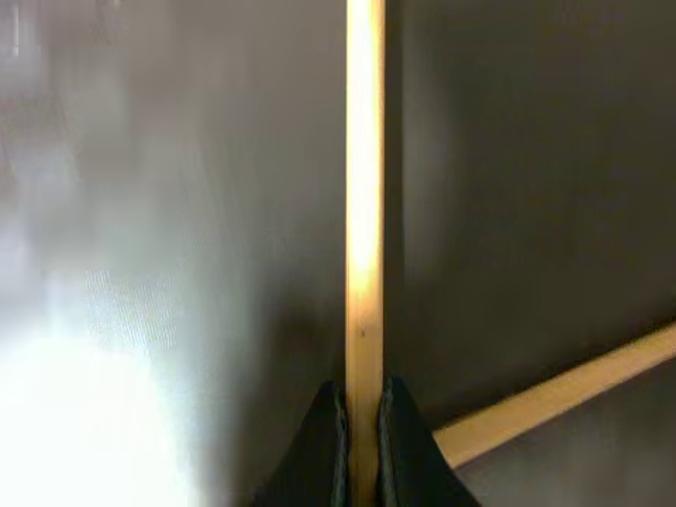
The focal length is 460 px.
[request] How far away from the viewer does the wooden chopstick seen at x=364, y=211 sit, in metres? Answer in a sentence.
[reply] It's about 0.088 metres away.
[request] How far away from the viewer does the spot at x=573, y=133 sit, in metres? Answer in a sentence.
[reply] It's about 0.106 metres away.
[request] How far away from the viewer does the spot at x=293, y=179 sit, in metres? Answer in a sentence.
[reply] It's about 0.096 metres away.
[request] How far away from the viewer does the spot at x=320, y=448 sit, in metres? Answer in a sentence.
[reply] It's about 0.069 metres away.
